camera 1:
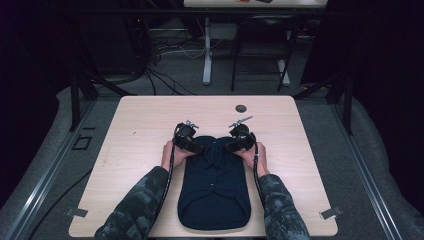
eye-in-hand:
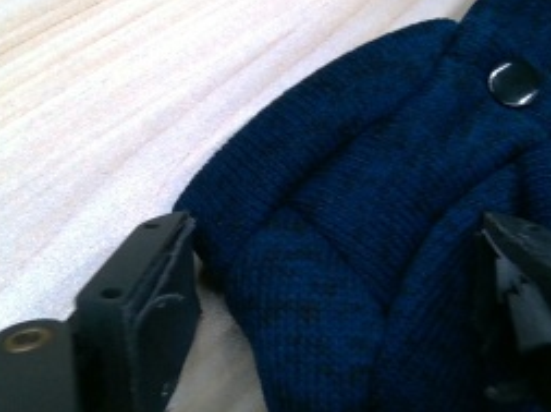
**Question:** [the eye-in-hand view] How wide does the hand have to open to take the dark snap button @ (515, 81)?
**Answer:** 1.1 cm.

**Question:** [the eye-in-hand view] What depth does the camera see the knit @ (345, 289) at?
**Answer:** 8.3 cm.

